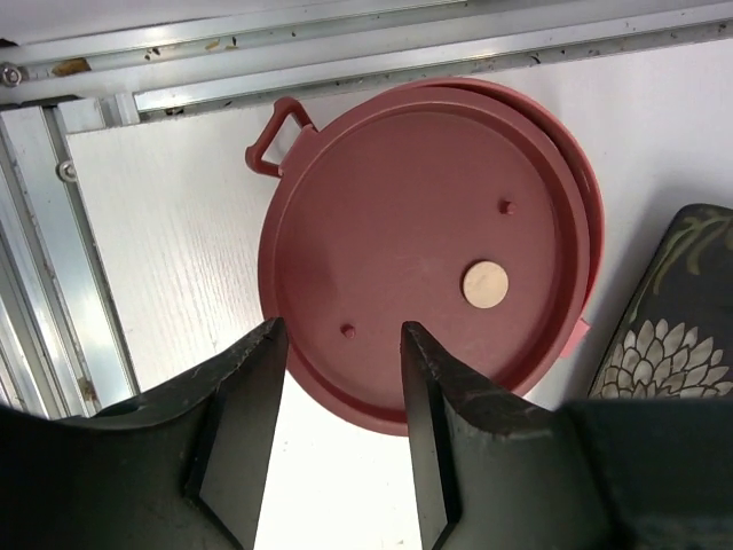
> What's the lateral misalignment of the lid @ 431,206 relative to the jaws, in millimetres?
Right by 36 mm.
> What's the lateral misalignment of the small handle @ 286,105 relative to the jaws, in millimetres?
Left by 28 mm.
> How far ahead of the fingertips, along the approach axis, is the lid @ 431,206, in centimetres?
6.2 cm.
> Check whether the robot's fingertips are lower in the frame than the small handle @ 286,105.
Yes.
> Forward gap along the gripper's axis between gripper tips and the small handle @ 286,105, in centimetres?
10.9 cm.
